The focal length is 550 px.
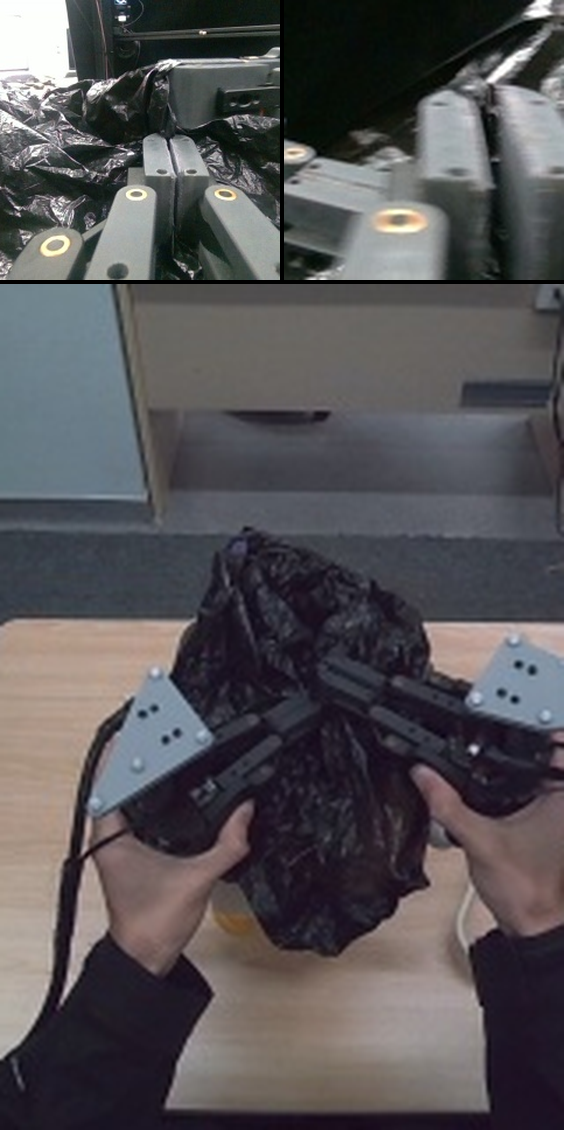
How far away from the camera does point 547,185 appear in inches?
3.15

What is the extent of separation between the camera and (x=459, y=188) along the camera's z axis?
0.271 ft

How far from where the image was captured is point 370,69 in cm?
155.4

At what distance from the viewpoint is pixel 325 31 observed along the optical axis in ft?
4.69

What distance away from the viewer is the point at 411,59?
1.61m

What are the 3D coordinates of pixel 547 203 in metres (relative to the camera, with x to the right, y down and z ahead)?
(0.018, 0.009, 0.080)

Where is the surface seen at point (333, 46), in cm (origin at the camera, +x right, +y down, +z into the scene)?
(-24.2, -25.1, 146.1)

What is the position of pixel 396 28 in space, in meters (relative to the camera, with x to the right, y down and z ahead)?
(-0.078, -0.317, 1.544)

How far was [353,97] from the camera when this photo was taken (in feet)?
5.11

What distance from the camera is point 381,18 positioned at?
1.50 meters

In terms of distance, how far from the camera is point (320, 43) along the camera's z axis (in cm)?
143.7

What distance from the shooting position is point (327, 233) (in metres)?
0.13
